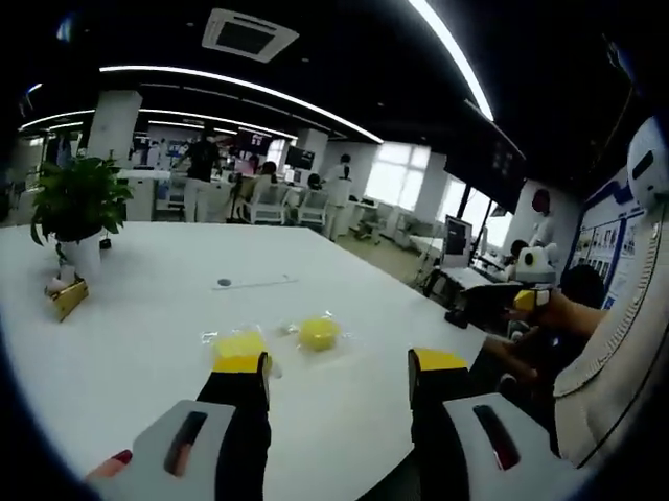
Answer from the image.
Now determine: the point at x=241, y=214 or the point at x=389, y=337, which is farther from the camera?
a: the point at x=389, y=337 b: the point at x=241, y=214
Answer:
b
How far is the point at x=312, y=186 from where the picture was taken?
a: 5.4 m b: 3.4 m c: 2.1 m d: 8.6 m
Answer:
b
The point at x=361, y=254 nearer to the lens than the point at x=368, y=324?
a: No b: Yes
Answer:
a
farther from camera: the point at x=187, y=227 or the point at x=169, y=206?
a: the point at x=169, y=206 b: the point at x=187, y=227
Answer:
a
